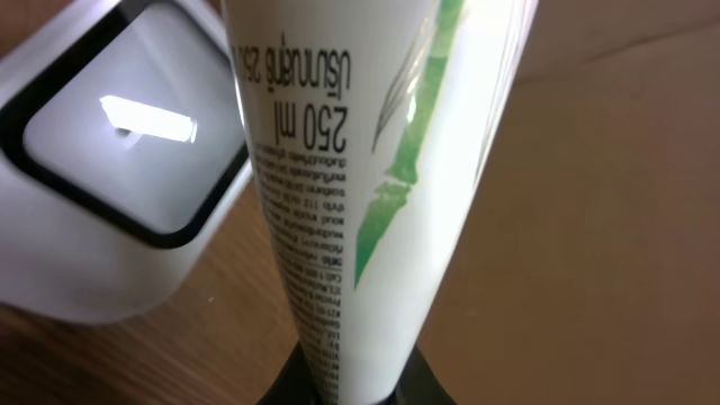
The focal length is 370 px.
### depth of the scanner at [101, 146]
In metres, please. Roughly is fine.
0.13 m.

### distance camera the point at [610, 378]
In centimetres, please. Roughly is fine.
34 cm.

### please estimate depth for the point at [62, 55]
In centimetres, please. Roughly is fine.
12 cm.

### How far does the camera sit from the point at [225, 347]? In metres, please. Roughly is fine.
0.23 m.

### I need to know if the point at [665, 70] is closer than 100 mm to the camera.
No.

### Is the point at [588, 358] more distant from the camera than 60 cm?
No.

